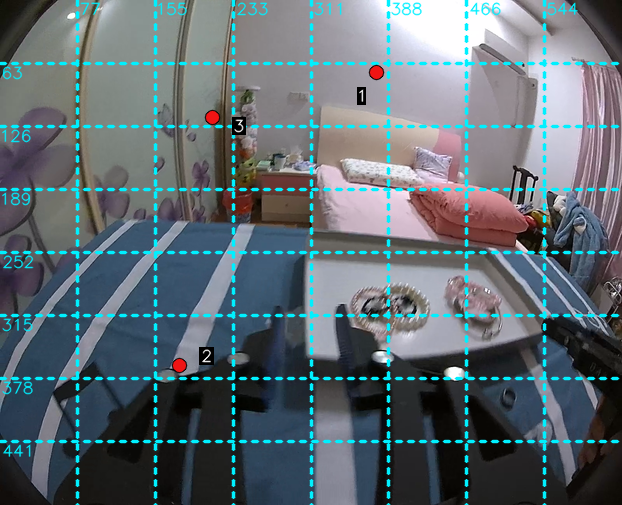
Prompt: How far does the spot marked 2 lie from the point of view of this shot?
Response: 17.3 cm

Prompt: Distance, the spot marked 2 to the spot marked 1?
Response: 240.2 cm

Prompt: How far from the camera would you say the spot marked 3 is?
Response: 158.5 cm

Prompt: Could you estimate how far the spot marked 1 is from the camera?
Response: 166.9 cm

